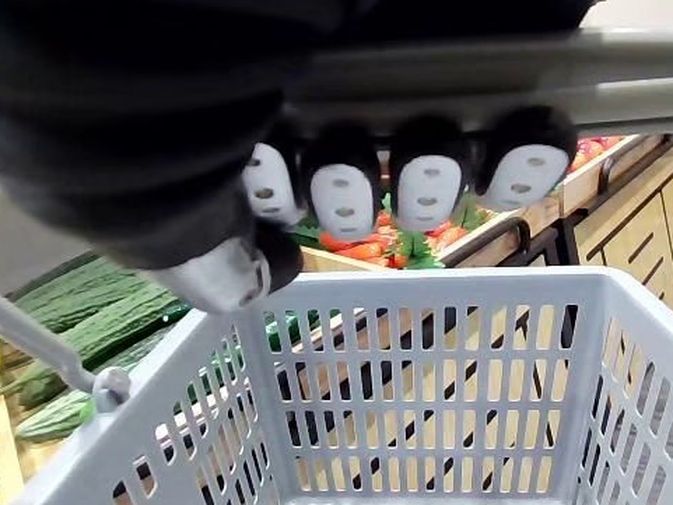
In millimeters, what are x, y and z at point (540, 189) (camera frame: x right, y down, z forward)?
(41, -13, 82)

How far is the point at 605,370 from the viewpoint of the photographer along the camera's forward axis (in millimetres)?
250

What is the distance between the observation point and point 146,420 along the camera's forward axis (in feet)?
0.597

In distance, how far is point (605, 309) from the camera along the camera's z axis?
24.9 cm

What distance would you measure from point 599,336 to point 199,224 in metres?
0.266

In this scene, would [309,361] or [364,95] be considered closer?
[364,95]

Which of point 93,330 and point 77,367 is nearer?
point 77,367

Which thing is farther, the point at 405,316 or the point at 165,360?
the point at 405,316

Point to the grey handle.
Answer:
(544, 72)

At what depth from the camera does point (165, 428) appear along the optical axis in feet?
0.698

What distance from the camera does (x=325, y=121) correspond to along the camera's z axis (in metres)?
0.078

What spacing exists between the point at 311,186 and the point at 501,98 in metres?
0.038

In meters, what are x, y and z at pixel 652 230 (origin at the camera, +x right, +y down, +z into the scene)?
(0.856, -0.061, 1.110)

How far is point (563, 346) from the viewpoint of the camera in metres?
0.286

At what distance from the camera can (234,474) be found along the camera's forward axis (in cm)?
25.7

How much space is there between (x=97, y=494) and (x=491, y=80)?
174 mm

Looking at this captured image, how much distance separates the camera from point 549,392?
11.00 inches
